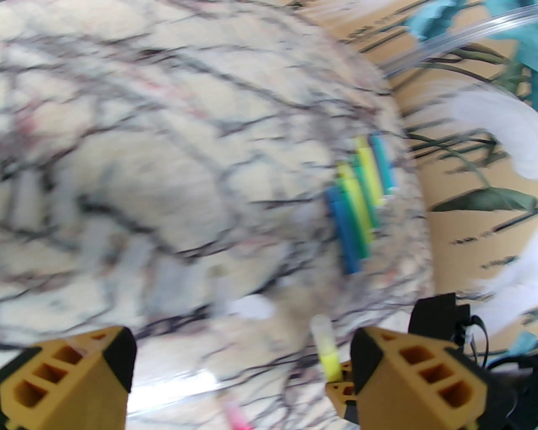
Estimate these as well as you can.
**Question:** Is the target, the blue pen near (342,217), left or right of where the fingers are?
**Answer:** right

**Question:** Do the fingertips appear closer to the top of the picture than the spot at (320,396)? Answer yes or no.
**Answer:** yes

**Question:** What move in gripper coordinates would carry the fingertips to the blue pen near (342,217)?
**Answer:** right by 133 mm, then down by 76 mm, then forward by 216 mm

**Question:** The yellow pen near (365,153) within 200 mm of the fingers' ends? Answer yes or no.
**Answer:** no

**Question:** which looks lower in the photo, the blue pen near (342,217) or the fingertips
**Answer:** the fingertips

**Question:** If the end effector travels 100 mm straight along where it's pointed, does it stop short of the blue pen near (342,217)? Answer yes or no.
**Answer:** yes

